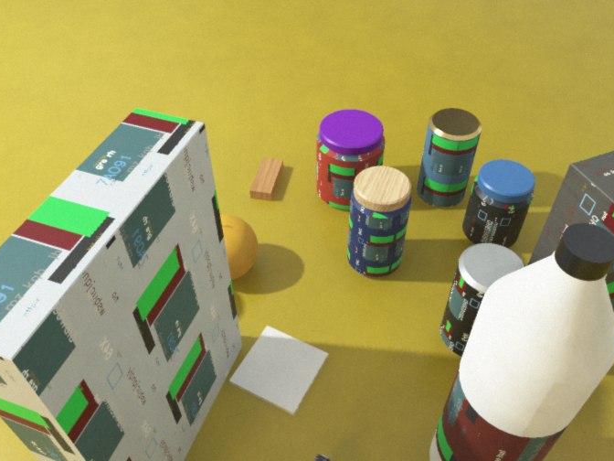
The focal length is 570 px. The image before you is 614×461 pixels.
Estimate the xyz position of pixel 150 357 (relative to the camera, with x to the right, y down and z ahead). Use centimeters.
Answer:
(-11.6, 9.4, 42.5)

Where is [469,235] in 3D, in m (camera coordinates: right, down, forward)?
(0.207, 0.006, 0.727)

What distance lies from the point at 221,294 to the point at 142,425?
0.136 meters

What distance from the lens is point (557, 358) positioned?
0.340 metres

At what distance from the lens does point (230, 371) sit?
61.2 cm

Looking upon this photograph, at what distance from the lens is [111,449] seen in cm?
40.3

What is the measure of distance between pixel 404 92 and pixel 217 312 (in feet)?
1.936

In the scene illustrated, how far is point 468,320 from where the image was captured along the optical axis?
57.1 cm

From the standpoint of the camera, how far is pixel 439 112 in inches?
28.52

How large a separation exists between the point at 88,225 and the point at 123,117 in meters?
0.633

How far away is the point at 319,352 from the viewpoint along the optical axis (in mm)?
621

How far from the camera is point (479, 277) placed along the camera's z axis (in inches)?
21.29

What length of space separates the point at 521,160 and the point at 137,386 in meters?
0.653

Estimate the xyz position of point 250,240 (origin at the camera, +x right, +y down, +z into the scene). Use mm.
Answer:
(-65, 11, 665)

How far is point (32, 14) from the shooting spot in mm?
1177

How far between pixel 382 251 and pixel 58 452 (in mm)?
391

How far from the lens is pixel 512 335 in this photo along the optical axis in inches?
13.87
